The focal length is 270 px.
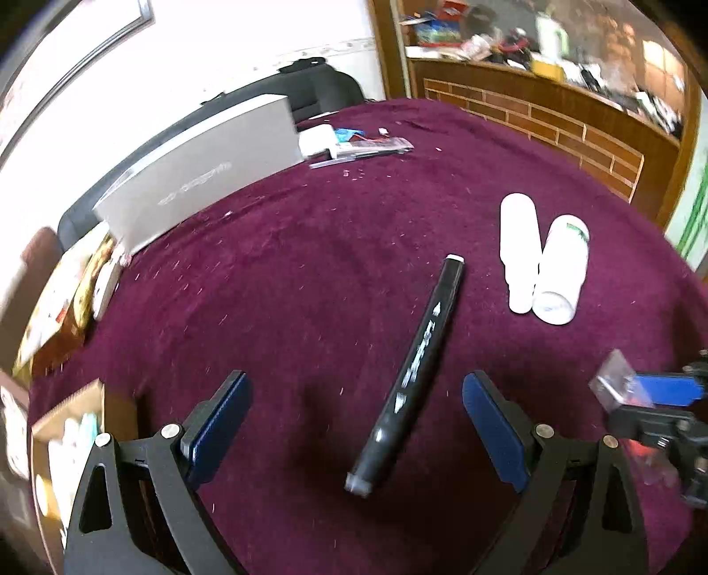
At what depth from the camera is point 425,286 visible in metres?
0.17

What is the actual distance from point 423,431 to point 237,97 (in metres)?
1.47

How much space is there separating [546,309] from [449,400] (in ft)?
0.27

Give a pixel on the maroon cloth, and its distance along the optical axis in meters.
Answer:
(310,266), 0.205 meters

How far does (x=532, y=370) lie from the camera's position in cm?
12.6

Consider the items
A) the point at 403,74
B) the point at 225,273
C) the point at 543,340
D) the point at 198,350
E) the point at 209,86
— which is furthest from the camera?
the point at 403,74

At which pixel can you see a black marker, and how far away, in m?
(421, 350), 0.136 m

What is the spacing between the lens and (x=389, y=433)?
11.5 cm

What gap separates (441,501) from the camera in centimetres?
9.7

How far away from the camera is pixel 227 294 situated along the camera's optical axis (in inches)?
8.06

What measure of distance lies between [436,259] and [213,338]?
173 millimetres

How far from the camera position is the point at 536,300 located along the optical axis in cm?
14.0

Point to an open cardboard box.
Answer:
(66, 442)

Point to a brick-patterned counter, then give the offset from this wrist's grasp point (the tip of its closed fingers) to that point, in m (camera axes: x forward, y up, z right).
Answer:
(553, 124), offset (0.400, 0.569, 0.608)

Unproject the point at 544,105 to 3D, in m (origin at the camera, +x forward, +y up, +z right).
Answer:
(0.514, 0.592, 0.578)

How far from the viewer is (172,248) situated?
270mm

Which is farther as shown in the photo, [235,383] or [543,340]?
[543,340]

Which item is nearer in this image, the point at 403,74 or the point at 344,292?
the point at 344,292

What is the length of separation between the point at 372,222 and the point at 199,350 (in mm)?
174

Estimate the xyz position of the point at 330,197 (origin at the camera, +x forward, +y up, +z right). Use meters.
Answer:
(0.262, 0.103, -0.025)

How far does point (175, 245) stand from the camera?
274 millimetres
